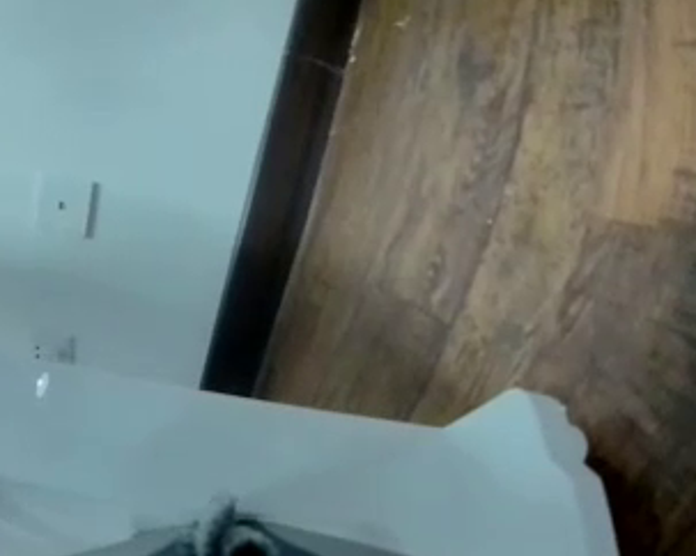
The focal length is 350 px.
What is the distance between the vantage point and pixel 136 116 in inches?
17.17

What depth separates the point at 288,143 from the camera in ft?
1.702

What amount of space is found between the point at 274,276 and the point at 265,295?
0.110 feet

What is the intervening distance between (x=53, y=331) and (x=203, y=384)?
285 mm

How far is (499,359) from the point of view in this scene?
0.191m

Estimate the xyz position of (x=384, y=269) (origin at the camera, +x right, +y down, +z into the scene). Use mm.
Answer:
(32, -7, 318)

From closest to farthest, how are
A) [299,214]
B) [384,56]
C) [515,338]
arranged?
[515,338] → [384,56] → [299,214]

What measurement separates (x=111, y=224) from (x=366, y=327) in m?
0.415

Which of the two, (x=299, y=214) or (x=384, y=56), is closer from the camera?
(x=384, y=56)

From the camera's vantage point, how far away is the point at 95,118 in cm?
41.2

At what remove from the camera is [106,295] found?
466 mm

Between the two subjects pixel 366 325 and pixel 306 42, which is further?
pixel 306 42

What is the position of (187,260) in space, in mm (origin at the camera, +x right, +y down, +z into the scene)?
(-248, -34, 509)

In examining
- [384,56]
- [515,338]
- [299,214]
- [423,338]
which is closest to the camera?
[515,338]

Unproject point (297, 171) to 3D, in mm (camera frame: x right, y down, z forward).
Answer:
(-71, -163, 530)

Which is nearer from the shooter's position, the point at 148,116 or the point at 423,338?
the point at 423,338

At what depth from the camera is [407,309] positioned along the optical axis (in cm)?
27.6

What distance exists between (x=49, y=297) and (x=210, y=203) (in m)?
0.313

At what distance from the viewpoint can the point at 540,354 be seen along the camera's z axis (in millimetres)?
171

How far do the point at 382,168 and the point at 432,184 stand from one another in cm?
9.5

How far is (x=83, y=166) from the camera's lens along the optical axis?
41.8 cm

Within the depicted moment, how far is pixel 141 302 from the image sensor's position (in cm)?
49.0

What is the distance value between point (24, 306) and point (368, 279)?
549 mm
